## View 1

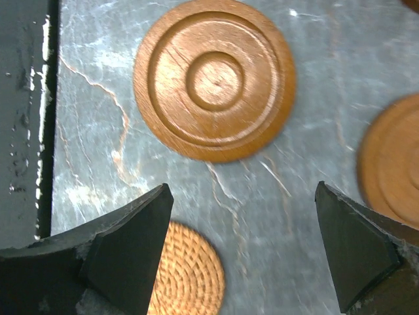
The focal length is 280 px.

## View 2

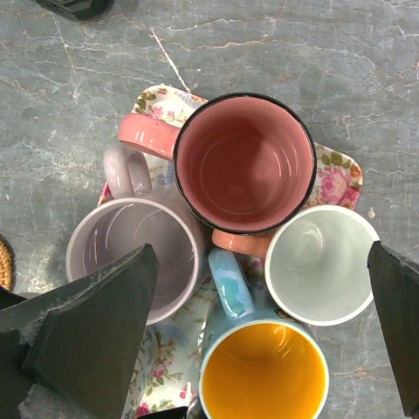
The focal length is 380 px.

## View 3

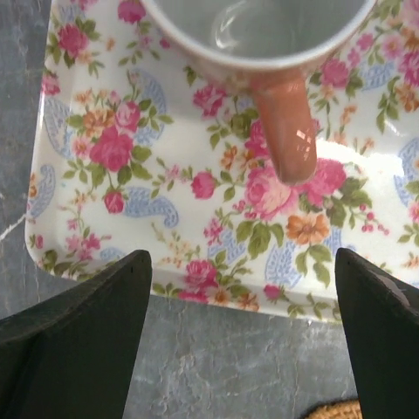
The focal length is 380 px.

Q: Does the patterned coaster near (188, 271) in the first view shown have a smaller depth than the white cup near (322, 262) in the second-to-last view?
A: yes
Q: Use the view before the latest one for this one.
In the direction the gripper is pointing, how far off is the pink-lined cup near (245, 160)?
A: 169 millimetres
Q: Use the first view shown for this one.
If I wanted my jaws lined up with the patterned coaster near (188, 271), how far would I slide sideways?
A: left: 40 millimetres
